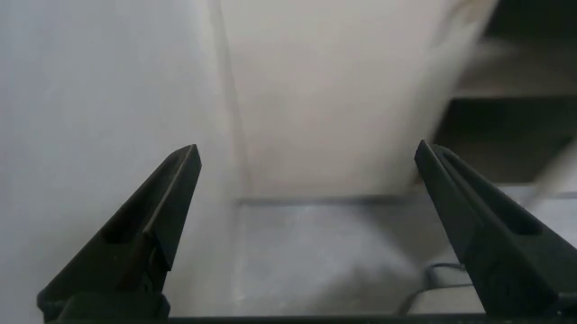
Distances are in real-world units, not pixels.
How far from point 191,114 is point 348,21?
250mm

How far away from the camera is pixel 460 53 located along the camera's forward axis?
462mm

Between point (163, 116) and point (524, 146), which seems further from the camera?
point (524, 146)

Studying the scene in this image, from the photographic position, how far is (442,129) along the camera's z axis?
58.8 centimetres

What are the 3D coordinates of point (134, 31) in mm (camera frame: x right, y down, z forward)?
(-126, -112, 245)

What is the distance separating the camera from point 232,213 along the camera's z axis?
0.655 meters

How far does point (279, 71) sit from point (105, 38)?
0.287 m

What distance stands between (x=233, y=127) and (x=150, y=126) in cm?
27.6

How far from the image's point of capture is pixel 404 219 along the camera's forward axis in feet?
2.661

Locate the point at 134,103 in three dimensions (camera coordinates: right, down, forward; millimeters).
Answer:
(-127, -53, 247)

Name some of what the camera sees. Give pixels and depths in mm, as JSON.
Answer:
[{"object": "grey floor", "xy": [325, 261], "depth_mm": 732}]

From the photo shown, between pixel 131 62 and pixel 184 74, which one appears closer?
pixel 131 62

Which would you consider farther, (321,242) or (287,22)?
(321,242)

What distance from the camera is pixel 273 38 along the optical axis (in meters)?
0.422

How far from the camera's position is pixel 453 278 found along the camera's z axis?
0.704 m

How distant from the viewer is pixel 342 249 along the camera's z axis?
0.752 meters

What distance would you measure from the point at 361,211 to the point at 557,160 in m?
0.479

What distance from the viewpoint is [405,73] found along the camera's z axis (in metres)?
0.483
